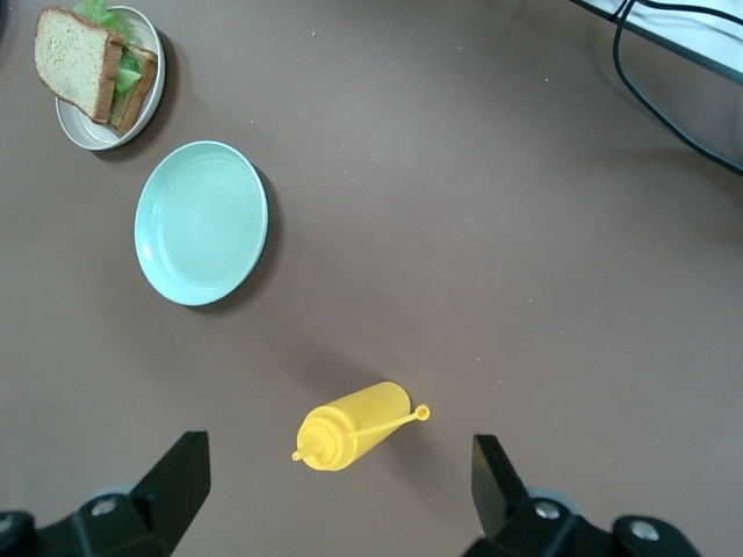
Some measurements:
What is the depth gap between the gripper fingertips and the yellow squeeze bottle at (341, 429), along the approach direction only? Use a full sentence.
Along the tool axis, the yellow squeeze bottle at (341, 429) sits beyond the tool tip by 15.1 centimetres.
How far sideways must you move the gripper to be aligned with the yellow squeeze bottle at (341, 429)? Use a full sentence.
Centering the tool tip on the yellow squeeze bottle at (341, 429) calls for a sideways translation of 1.1 centimetres left.
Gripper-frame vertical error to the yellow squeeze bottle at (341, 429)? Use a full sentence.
For the arm to point straight at the yellow squeeze bottle at (341, 429), its up/down shift in gripper coordinates is 6.5 centimetres down.
